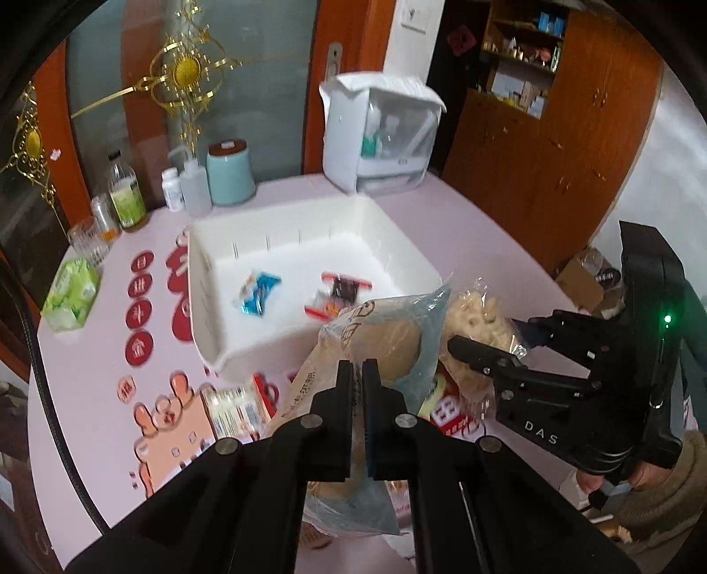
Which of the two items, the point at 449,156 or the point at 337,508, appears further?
the point at 449,156

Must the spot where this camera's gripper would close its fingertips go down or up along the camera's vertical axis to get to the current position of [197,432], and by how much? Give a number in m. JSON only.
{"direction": "down", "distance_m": 0.122}

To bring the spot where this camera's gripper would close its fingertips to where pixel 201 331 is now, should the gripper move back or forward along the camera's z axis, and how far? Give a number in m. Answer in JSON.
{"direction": "forward", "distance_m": 0.147}

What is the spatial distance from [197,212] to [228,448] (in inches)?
22.73

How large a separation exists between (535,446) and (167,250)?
0.713m

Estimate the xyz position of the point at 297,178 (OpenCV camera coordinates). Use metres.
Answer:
(-0.140, -0.318, 0.653)

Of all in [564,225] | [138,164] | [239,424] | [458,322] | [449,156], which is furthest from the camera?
[449,156]

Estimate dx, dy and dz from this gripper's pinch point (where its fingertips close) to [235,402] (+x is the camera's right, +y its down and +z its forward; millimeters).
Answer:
(-130, 82, 142)

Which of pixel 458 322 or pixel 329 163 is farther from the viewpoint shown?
pixel 329 163

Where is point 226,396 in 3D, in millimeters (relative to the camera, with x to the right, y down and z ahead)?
(-142, 110, 272)

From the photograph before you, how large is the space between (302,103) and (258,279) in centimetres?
48.1

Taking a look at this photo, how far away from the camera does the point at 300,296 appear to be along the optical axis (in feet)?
1.338

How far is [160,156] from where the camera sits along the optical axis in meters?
0.453

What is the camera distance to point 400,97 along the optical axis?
459 millimetres

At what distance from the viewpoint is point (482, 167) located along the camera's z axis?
1.758m

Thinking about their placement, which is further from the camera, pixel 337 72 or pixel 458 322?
pixel 337 72

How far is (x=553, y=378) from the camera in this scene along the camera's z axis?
9.5cm

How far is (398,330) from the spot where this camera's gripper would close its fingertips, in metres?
0.035

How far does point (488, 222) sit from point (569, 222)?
1247mm

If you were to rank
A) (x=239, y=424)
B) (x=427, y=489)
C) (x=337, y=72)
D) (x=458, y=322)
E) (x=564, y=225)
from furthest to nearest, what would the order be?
(x=564, y=225)
(x=337, y=72)
(x=239, y=424)
(x=458, y=322)
(x=427, y=489)

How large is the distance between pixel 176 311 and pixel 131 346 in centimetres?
9.4

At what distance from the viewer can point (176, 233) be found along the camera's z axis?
466mm

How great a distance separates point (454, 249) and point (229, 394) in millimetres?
494

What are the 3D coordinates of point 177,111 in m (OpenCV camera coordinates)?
(-0.381, -0.413, 0.396)

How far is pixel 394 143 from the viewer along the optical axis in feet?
1.786

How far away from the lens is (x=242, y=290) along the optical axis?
372 millimetres

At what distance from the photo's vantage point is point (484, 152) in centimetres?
169.6
